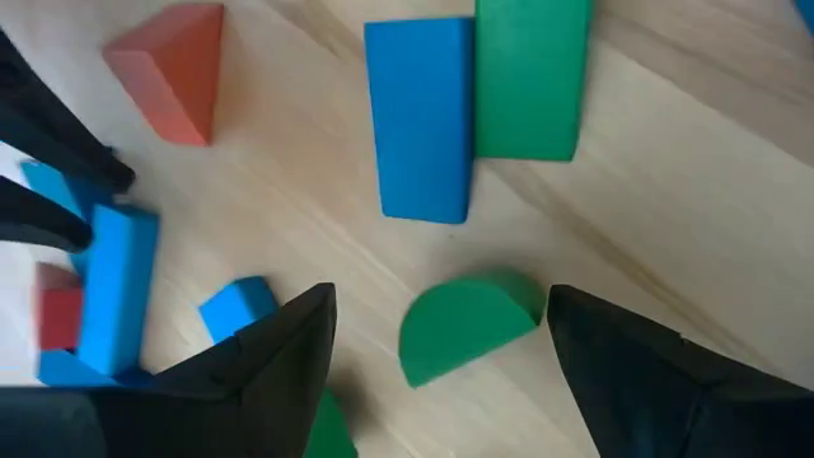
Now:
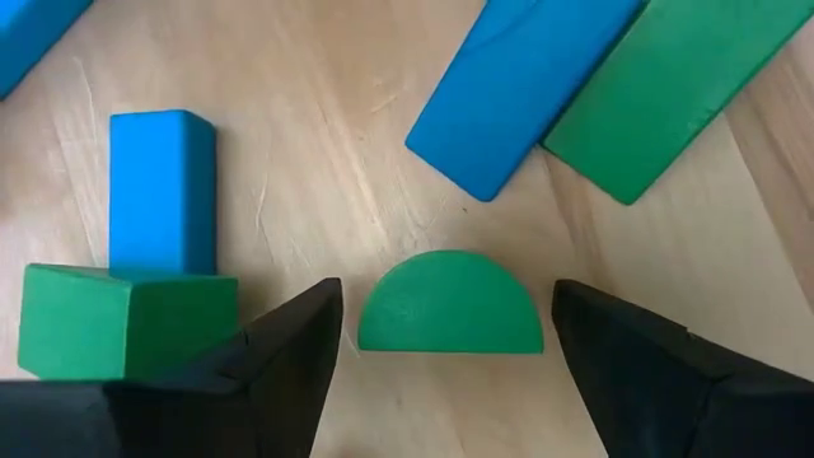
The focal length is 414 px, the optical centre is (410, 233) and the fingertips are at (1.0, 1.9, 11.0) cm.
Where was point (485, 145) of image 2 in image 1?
[433, 183]
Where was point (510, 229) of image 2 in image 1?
[493, 232]
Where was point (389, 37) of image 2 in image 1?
[327, 143]
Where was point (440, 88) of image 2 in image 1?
[380, 155]
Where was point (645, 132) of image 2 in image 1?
[542, 102]
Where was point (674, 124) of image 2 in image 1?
[557, 82]
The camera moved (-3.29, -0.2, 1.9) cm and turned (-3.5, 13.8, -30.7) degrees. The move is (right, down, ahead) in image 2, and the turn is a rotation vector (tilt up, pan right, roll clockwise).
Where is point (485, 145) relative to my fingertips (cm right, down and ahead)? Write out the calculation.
Match in image 1: (433, 183)
Lens distortion: small
Corrected for the turn = (433, 183) rotated by (3.5, -13.8, 30.7) degrees = (367, 150)
Shift in x = 367 - 485 = -118 px
Pixels from centre = 367 - 410 = -43 px
Depth = (focal length * move right - pixels from centre * move ahead) / shift = (414 * (-3.29) - (-43) * 1.9) / (-118) = (-1362.06 - (-81.7)) / (-118) = -1280.36 / (-118) = 10.9 cm
Right of the camera = (x - centre x) * depth / focal length = (485 - 410) * 10.9 / 414 = 2.0 cm
Down from the camera = (y - centre y) * depth / focal length = (145 - 233) * 10.9 / 414 = -2.3 cm
Offset = (right, down, depth) - fingertips = (2.0, -2.3, 10.9) - (1.0, 1.9, 11.0) = (1.0, -4.2, -0.1) cm
Between the fingers? no
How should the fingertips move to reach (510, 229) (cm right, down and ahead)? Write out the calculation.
Match in image 1: (493, 232)
Lens distortion: small
Corrected for the turn = (493, 232) rotated by (3.5, -13.8, 30.7) degrees = (392, 224)
Shift in x = 392 - 510 = -118 px
Pixels from centre = 392 - 410 = -18 px
Depth = (focal length * move right - pixels from centre * move ahead) / shift = (414 * (-3.29) - (-18) * 1.9) / (-118) = (-1362.06 - (-34.2)) / (-118) = -1327.86 / (-118) = 11.3 cm
Right of the camera = (x - centre x) * depth / focal length = (510 - 410) * 11.3 / 414 = 2.7 cm
Down from the camera = (y - centre y) * depth / focal length = (229 - 233) * 11.3 / 414 = -0.1 cm
Offset = (right, down, depth) - fingertips = (2.7, -0.1, 11.3) - (1.0, 1.9, 11.0) = (1.7, -2.0, 0.3) cm
Between the fingers? maybe
